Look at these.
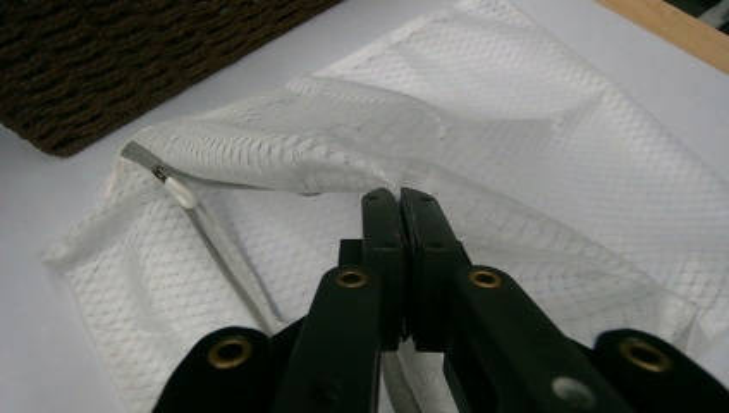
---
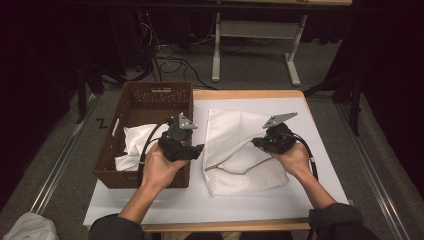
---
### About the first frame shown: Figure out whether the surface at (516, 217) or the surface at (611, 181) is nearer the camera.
The surface at (516, 217)

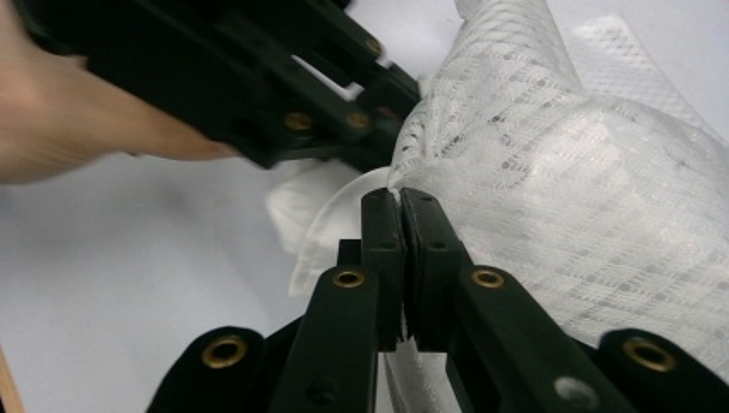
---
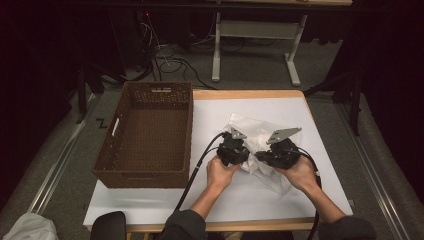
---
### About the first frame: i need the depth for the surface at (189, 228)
218 mm

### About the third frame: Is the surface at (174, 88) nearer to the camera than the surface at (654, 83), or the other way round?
The surface at (174, 88)

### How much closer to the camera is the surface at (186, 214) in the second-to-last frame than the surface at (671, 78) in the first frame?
64 mm

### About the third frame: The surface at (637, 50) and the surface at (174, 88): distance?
294 mm

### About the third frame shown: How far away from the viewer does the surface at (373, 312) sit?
61 mm

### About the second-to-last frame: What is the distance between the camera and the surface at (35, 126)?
112 mm

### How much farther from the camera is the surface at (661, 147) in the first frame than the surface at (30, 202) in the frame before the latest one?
33 mm

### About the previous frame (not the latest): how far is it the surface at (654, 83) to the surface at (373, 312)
278 mm

